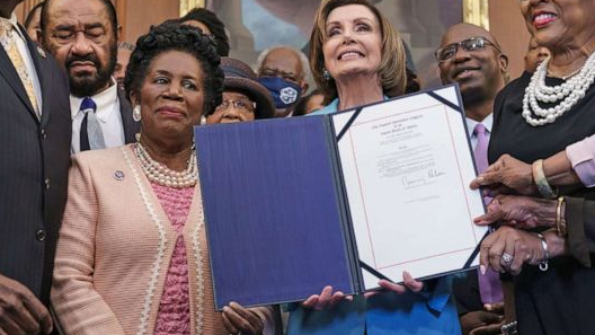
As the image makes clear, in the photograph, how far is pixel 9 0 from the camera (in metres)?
2.57

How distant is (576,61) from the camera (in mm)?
2536

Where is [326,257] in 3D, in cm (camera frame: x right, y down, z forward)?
(6, 20, 225)

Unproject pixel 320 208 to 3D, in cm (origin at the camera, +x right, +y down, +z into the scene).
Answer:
(5, 9, 227)

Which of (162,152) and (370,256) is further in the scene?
(162,152)

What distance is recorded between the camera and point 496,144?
254 centimetres

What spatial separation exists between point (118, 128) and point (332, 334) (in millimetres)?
1383

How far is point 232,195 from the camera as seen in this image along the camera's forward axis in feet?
7.45

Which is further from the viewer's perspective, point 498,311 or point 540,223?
point 498,311

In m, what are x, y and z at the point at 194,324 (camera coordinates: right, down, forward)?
(-0.25, 0.38, 2.46)

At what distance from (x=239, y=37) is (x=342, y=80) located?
3724 millimetres

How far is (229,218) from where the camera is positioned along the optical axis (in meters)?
2.26

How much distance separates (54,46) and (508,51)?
11.6ft

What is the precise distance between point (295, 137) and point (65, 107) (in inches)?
26.1

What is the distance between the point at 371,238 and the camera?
7.41ft

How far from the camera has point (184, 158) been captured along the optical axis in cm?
271

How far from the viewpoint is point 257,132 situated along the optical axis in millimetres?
2306

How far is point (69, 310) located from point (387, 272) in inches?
29.3

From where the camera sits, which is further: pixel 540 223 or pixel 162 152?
pixel 162 152

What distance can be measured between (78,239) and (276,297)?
0.54 meters

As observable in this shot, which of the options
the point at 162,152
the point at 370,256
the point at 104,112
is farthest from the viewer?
the point at 104,112

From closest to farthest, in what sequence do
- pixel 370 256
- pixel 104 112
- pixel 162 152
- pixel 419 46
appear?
pixel 370 256 < pixel 162 152 < pixel 104 112 < pixel 419 46

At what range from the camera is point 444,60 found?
4.32m
